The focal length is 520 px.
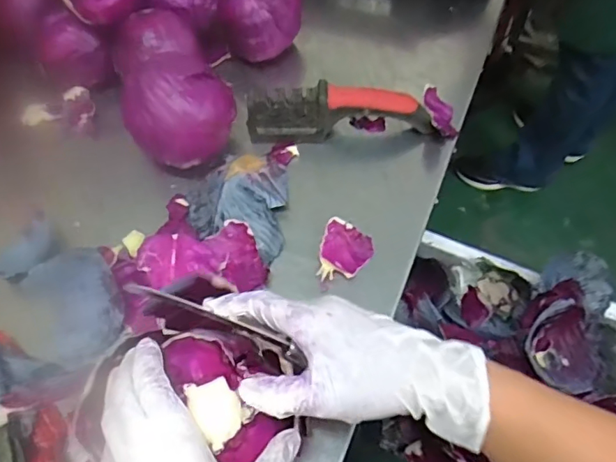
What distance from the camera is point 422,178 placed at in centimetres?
59.2

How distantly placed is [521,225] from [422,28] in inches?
43.89

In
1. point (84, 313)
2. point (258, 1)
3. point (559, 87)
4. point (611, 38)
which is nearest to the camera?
point (84, 313)

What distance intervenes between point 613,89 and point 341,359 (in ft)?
4.45

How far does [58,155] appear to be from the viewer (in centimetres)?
59.8

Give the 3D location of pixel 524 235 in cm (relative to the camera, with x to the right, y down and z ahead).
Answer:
(67.8, 1.4, 166.3)

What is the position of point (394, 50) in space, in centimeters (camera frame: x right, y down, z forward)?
(11.1, -23.2, 67.5)

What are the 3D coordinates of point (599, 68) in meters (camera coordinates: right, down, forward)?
(0.690, -0.386, 1.269)

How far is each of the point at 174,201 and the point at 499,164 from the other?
129.4 centimetres

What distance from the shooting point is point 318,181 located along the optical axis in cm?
57.3

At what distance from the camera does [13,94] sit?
623 millimetres

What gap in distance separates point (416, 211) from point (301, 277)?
0.14 metres

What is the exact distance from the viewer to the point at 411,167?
59.6 centimetres

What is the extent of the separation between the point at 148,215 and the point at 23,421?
8.79 inches

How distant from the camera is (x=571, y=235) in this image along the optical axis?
1678 mm

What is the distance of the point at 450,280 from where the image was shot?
845 millimetres

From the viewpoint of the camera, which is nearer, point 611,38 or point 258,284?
point 258,284

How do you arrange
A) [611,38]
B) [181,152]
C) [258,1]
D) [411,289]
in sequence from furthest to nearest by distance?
[611,38]
[411,289]
[258,1]
[181,152]

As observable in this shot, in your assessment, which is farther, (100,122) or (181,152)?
(100,122)

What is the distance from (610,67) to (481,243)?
0.64 meters

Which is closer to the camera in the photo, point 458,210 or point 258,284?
point 258,284

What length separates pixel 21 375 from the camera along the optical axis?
0.45m

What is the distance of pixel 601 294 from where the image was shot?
0.81 m
